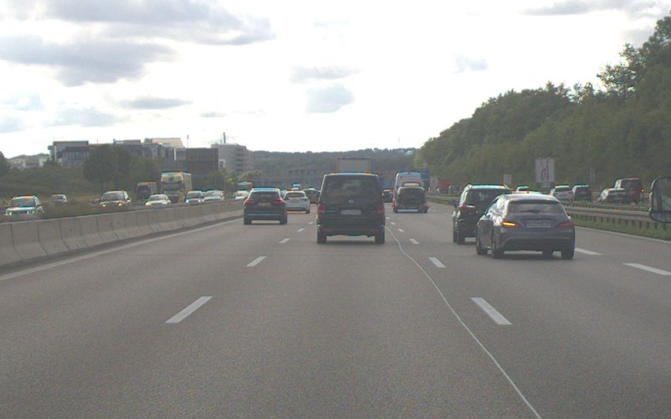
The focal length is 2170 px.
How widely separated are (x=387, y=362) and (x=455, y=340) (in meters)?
2.68

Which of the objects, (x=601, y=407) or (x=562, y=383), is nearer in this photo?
(x=601, y=407)

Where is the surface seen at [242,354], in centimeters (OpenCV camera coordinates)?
(-83, 129, 1957)

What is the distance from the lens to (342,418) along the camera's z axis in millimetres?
14192

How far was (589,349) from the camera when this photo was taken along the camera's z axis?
20.4m

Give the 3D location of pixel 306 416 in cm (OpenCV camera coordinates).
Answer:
(-20, 137, 1449)

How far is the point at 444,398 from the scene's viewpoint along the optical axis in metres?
15.7

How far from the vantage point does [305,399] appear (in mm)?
15444

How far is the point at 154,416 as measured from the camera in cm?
1430

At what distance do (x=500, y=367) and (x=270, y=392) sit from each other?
2.97 metres

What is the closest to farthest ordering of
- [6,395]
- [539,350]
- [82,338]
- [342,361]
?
[6,395] → [342,361] → [539,350] → [82,338]

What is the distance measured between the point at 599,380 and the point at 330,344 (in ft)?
14.8

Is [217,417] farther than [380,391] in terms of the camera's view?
No

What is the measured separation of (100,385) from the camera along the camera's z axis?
54.4 feet

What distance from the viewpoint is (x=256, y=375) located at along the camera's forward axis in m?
17.4

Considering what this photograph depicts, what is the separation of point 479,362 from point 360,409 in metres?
4.12

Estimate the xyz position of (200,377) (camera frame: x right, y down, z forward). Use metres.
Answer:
(-1.06, 1.32, 17.20)

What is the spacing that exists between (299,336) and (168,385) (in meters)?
5.36

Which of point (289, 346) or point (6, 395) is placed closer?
point (6, 395)

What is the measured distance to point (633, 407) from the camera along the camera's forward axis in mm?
15024

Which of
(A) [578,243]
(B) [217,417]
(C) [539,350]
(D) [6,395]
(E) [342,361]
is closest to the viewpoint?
(B) [217,417]

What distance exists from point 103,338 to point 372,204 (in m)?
36.3

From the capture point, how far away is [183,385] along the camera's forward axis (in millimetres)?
16559
